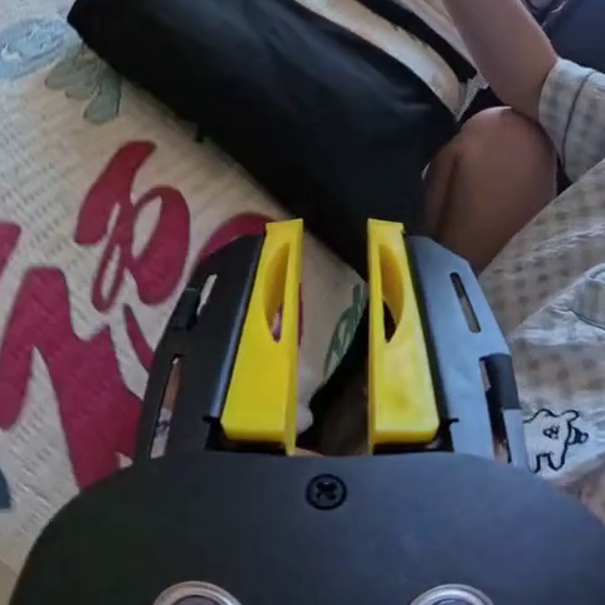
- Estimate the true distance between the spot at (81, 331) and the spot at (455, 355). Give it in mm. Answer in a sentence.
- Measured point to point, the spot at (81, 331) and the spot at (455, 355) are 160 mm apart.
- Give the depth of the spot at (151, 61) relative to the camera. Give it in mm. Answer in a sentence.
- The camera sees the spot at (151, 61) at a depth of 199 mm.
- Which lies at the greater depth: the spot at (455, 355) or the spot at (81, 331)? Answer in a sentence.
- Ranking the spot at (455, 355) and the spot at (81, 331) by depth, the farther comes out as the spot at (81, 331).
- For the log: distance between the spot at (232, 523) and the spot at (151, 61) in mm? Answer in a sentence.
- Going straight from the spot at (232, 523) to the spot at (151, 61) covers 268 mm.
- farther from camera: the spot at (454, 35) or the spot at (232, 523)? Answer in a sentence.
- In this photo, of the spot at (454, 35) and the spot at (232, 523), the more distant one is the spot at (454, 35).
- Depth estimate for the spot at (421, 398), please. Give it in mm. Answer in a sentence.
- The spot at (421, 398) lies at roughly 71 mm from the camera.
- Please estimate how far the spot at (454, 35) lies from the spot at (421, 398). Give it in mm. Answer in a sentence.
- The real-world distance between the spot at (454, 35) and the spot at (421, 398) is approximately 558 mm.
